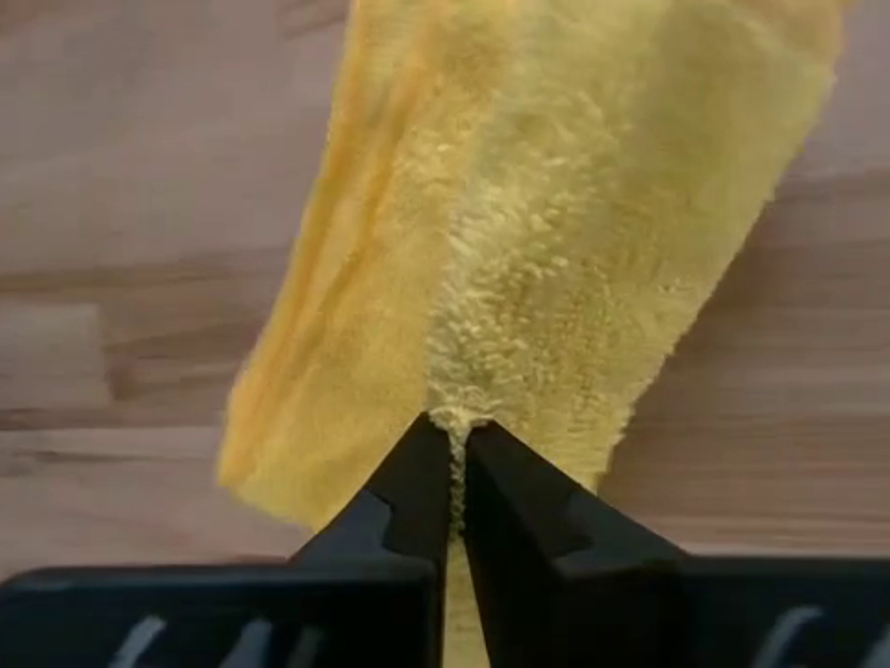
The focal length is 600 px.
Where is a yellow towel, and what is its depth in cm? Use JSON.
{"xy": [445, 394], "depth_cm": 10.6}
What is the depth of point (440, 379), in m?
0.11
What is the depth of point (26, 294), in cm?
20.9
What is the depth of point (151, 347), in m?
0.19
